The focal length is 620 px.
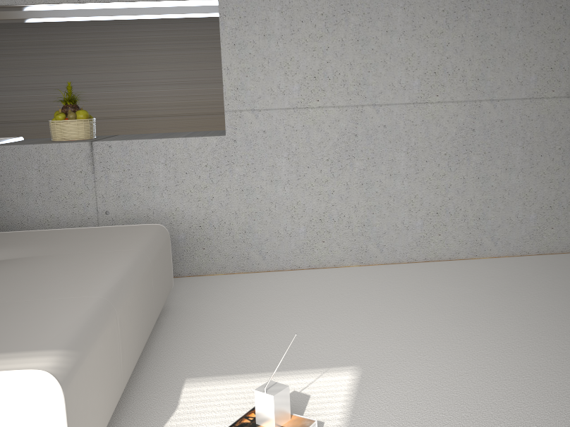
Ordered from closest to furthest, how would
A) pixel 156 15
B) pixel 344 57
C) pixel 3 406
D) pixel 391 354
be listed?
pixel 3 406 < pixel 391 354 < pixel 344 57 < pixel 156 15

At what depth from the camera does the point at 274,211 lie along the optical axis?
15.0ft

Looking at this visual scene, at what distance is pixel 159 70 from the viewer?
327 inches

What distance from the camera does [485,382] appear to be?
272 centimetres

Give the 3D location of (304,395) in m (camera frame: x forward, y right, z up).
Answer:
(2.70, 0.08, -0.77)

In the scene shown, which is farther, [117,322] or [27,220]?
[27,220]

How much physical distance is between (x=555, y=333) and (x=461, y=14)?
2.36m

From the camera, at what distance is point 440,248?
4.66m

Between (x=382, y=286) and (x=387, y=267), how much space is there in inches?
18.2

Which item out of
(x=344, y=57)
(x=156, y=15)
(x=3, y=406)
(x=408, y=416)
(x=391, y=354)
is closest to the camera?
(x=3, y=406)

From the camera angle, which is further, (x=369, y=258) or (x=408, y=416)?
(x=369, y=258)

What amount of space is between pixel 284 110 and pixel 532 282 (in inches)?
80.6

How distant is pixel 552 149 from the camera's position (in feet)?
15.0

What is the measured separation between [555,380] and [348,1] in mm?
2847

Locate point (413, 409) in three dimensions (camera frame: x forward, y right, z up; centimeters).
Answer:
(253, 52, -78)

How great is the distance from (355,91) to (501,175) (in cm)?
126

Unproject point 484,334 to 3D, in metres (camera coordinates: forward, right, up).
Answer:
(3.24, 1.04, -0.63)

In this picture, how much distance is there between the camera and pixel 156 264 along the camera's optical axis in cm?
342

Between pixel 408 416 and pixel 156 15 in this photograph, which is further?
pixel 156 15

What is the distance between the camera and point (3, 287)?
2696 mm

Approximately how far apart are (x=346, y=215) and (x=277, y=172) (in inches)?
23.5

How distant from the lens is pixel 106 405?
2.30 meters

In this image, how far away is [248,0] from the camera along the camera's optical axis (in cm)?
429
